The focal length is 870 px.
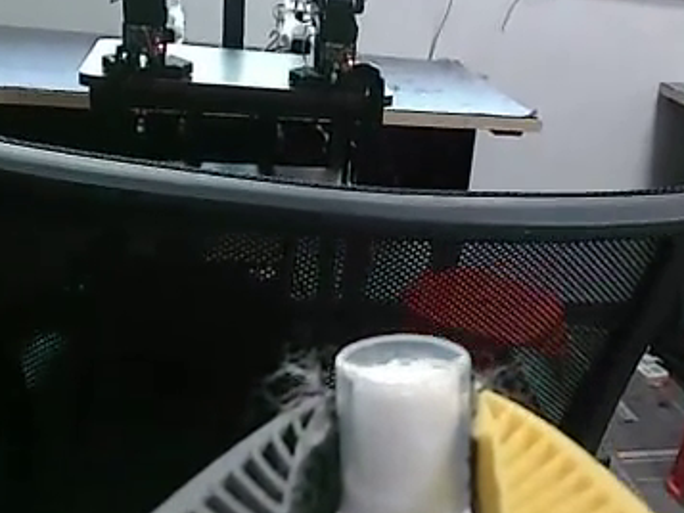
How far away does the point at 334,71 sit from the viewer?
0.957m

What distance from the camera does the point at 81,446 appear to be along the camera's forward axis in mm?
548

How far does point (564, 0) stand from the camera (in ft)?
5.929

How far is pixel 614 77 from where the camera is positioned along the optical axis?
6.180 feet

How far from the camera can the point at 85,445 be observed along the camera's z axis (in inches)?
21.55

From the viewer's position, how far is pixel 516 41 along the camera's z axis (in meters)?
1.826

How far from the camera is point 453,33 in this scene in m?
1.809

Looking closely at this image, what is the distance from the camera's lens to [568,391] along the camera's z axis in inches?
20.73

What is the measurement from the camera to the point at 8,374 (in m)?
0.520

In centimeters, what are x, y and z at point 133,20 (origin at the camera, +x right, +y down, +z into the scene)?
(-21.6, -24.7, 91.9)

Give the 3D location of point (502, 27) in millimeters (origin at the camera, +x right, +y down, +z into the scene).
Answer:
(343, -489, 1810)

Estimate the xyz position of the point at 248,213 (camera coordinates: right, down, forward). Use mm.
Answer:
(-46, -22, 436)
